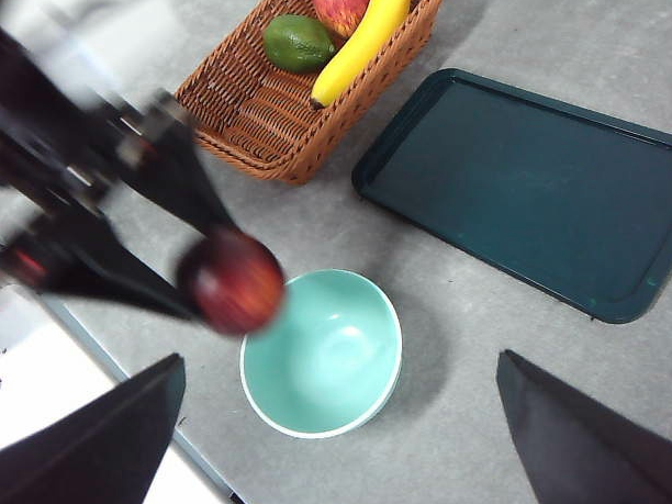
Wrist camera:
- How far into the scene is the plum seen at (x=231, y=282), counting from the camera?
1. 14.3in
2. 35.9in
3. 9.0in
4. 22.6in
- 3
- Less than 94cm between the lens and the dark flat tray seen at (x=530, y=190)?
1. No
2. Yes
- 2
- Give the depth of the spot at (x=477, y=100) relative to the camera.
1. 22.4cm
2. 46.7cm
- 2
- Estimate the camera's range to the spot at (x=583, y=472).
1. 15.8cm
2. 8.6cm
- 2
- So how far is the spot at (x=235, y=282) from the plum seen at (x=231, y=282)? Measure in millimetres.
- 2mm
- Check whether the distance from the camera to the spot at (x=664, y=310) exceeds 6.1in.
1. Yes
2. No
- 1
